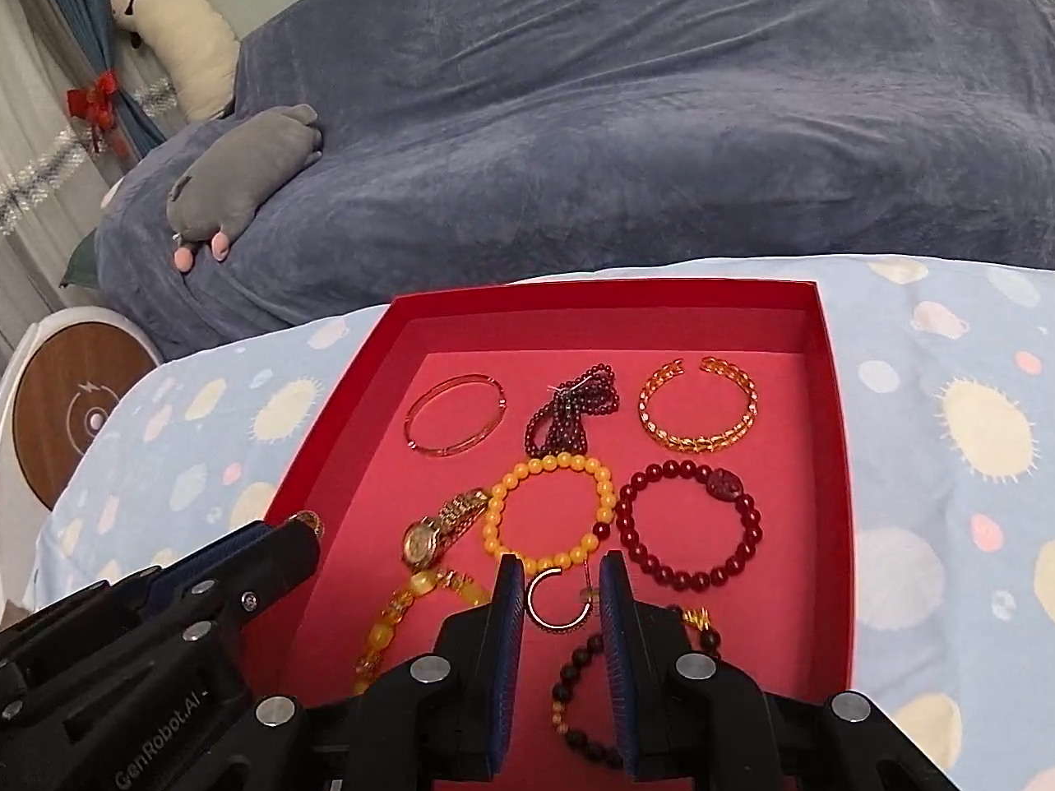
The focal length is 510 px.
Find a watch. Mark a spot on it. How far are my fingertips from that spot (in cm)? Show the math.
Where the fingertips would meet: pixel (566, 587), depth ~ 12.9 cm
Watch: pixel (429, 537), depth ~ 22.6 cm
Forward = object depth - fingertip depth = 22.6 - 12.9 = 9.7 cm
Right of the fingertips ~ -6.2 cm
Down from the fingertips ~ 0.5 cm
Straight-line distance = sqrt(forward**2 + right**2 + down**2) = sqrt(9.7**2 + (-6.2)**2 + 0.5**2) = 11.5 cm
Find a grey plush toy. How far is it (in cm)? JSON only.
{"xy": [256, 158], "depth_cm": 83.1}
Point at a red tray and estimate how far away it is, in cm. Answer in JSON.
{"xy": [781, 618], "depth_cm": 17.7}
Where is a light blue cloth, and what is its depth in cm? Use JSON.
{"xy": [969, 462], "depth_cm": 18.9}
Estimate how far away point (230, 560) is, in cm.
11.0
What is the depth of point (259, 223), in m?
0.83
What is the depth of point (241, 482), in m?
0.31
